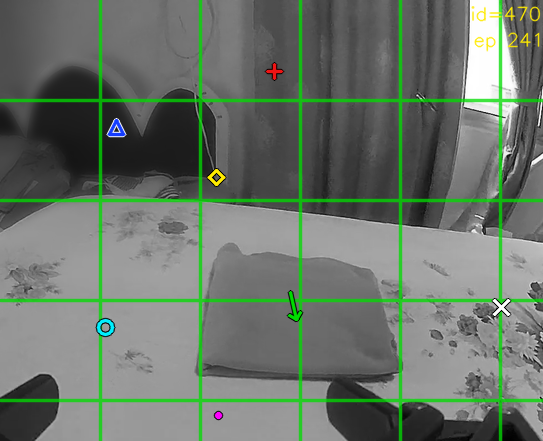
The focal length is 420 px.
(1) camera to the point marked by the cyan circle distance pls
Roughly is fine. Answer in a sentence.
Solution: The camera sees the point marked by the cyan circle at a depth of 0.51 m.
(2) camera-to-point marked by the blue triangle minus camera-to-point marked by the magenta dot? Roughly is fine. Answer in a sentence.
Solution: The depth of the point marked by the blue triangle minus the depth of the point marked by the magenta dot comes out to 1.39 m.
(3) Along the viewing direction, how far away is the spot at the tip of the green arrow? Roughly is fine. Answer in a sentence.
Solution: From the viewpoint of this photo, the spot at the tip of the green arrow is 0.54 m away.
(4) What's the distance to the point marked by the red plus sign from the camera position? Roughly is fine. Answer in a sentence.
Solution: Measured from the camera, the point marked by the red plus sign is 1.58 m away.
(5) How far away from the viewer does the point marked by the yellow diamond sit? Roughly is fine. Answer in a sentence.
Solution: The scene depth at the point marked by the yellow diamond is 1.82 m.
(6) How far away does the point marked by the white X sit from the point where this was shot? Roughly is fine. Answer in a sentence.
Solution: The point marked by the white X sits 0.64 m from the camera.
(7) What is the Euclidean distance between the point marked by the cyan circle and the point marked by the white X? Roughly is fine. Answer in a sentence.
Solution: A string stretched from the point marked by the cyan circle to the point marked by the white X would measure 0.65 m.
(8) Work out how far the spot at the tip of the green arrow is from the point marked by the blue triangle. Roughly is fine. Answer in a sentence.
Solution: The actual distance between the spot at the tip of the green arrow and the point marked by the blue triangle is close to 1.56 m.
